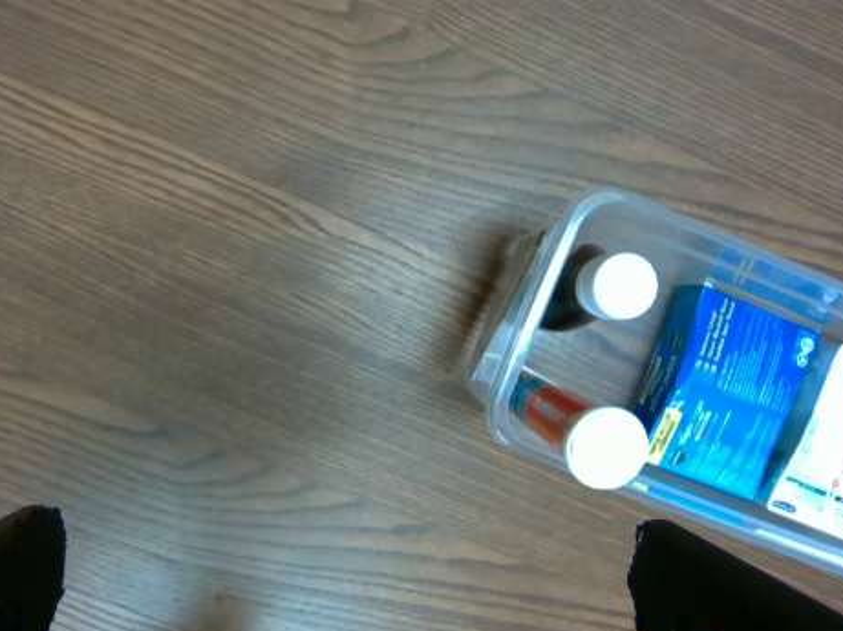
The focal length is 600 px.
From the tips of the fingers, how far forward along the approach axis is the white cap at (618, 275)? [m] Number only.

0.174

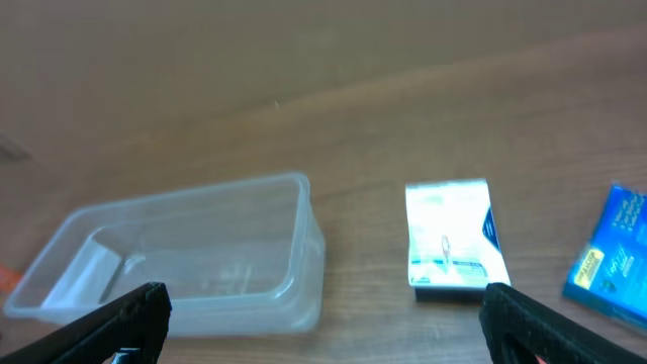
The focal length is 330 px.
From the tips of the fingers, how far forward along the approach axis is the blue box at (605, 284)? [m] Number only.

0.121

